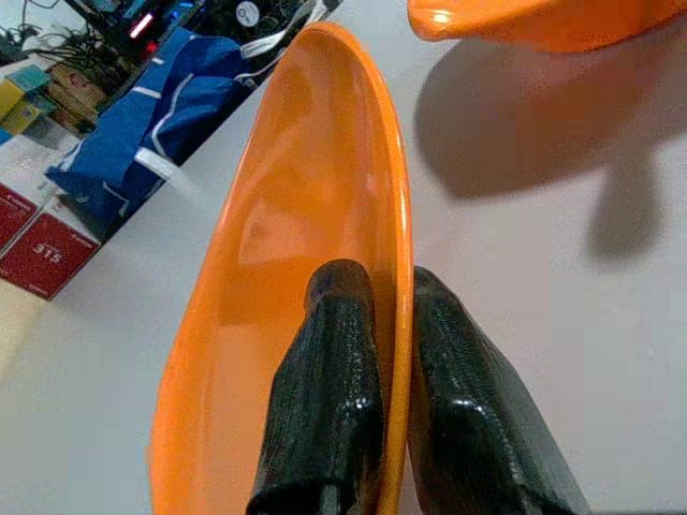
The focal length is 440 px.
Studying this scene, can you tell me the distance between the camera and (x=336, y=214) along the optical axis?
155mm

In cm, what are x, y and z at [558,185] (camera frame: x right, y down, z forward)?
(7.5, -2.3, 15.1)

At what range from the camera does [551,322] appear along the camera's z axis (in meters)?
0.124

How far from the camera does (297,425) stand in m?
0.058

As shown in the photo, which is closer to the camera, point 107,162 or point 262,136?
point 262,136

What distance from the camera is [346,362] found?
64 mm

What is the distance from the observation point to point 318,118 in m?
0.155

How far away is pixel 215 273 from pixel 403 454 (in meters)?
0.158

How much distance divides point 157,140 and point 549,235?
2.039 ft

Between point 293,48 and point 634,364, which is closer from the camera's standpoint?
point 634,364

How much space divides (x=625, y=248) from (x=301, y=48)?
4.64 inches

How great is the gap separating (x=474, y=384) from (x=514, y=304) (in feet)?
0.260

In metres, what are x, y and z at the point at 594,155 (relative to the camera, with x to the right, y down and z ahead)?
(0.086, -0.033, 0.149)

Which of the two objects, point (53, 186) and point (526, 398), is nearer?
point (526, 398)

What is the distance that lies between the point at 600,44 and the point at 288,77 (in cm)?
12.7

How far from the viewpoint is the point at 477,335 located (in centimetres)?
6.9

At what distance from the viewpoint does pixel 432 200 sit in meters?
0.183

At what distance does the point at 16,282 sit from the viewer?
27.57 inches

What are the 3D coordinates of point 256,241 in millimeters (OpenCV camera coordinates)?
(-40, -5, 197)

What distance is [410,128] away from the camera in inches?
9.20

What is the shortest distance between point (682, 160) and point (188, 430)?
210mm

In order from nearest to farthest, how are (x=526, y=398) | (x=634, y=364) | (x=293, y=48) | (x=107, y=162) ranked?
1. (x=526, y=398)
2. (x=634, y=364)
3. (x=293, y=48)
4. (x=107, y=162)

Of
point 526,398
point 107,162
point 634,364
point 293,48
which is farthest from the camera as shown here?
point 107,162
